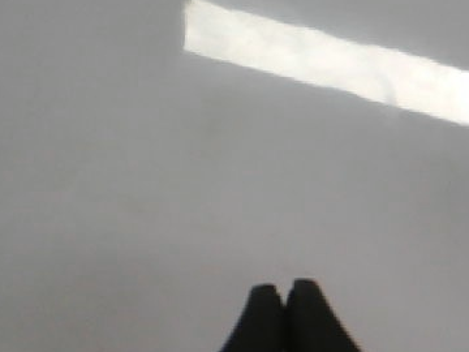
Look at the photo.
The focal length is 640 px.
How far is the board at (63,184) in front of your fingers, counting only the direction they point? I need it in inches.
Looks like 3.4 inches.
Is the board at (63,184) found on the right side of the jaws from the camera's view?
No
